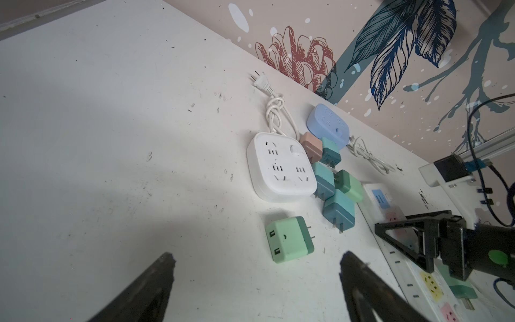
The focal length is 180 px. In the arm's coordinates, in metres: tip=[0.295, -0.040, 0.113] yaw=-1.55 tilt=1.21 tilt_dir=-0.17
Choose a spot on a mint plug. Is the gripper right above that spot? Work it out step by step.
Mint plug: at (288, 240)
Spot straight below the gripper: (202, 287)
Error right in the image ≈ 0.081 m
Error up in the image ≈ 0.042 m
Image right, in the arm's axes = (cos(yaw), sin(yaw)) = (cos(-1.55), sin(-1.55)) = (0.021, -1.000)
Image up, in the arm's axes = (-sin(yaw), cos(yaw)) = (1.000, 0.021)
Move = error right · image right + error up · image up = 0.081 · (0.021, -1.000) + 0.042 · (1.000, 0.021) = (0.044, -0.080) m
Target = tip + move = (0.295, -0.040) + (0.044, -0.080) = (0.339, -0.120) m
Distance to move = √(0.044² + (-0.080)²) = 0.091 m
Lined up (within 0.02 m)? 0.091 ≥ 0.02, so no
